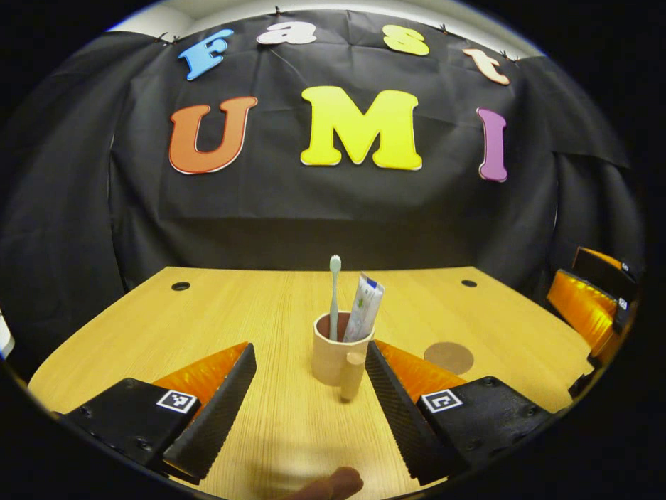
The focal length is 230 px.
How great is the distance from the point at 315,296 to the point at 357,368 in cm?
30.5

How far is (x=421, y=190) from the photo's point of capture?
599 mm

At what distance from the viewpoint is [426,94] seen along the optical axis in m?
0.516

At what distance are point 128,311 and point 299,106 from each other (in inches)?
28.98

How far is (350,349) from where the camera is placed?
222 millimetres

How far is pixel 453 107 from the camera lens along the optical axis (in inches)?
20.69

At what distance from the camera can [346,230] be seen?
620 millimetres

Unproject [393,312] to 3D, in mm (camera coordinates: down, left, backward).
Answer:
(141, -122, -428)

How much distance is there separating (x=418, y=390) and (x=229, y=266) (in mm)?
638

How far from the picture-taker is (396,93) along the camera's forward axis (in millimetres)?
516

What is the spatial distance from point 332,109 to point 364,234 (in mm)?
422

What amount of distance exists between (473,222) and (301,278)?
0.582 m

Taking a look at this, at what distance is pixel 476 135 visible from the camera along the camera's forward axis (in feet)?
1.771

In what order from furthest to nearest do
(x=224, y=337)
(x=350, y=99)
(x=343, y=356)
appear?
(x=350, y=99) → (x=224, y=337) → (x=343, y=356)

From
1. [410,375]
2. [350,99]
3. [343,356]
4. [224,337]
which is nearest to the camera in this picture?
[410,375]

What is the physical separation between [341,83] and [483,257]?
0.793 metres

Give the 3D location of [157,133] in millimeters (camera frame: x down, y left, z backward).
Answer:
(-431, 545, -466)

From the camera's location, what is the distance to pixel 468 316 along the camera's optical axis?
400 mm

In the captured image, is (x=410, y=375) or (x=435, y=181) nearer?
(x=410, y=375)

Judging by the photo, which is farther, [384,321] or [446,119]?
[446,119]

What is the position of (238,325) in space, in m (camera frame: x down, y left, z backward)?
(0.153, 0.166, -0.359)

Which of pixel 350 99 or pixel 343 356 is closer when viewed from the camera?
pixel 343 356

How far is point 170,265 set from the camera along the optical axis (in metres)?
0.584
